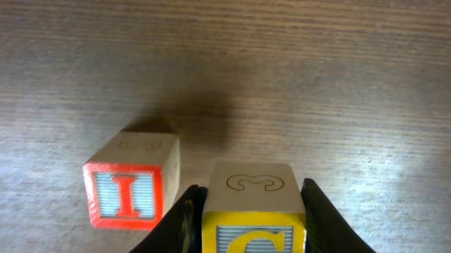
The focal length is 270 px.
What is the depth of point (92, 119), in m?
0.13
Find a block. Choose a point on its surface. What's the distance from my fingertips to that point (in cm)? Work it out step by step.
Where the fingertips would meet: at (242, 199), depth ≈ 9.5 cm
Block: at (132, 169), depth ≈ 10.4 cm
Ahead = object depth − fingertip depth = 10.4 − 9.5 = 0.9 cm
Right of the fingertips ≈ -4.2 cm
Down from the fingertips ≈ -0.8 cm
Total distance = √(ahead² + right² + down²) = √(0.9² + (-4.2)² + (-0.8)²) = 4.4 cm
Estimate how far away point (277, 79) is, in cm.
12.4
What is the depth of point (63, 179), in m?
0.14
